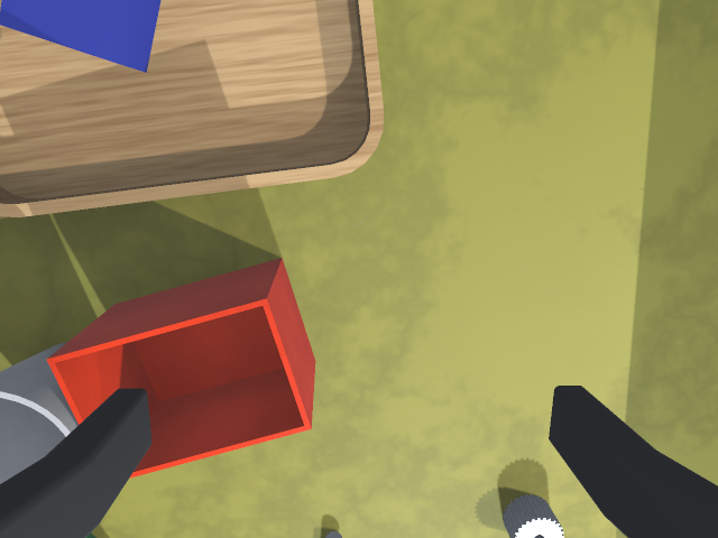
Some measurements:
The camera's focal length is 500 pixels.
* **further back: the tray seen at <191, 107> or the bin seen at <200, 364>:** the bin
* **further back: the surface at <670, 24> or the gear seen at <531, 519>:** the gear seen at <531, 519>
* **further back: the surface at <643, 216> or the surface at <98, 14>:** the surface at <643, 216>
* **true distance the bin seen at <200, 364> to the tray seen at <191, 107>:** 14.5 cm
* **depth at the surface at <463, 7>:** 25.2 cm
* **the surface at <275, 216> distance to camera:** 27.5 cm
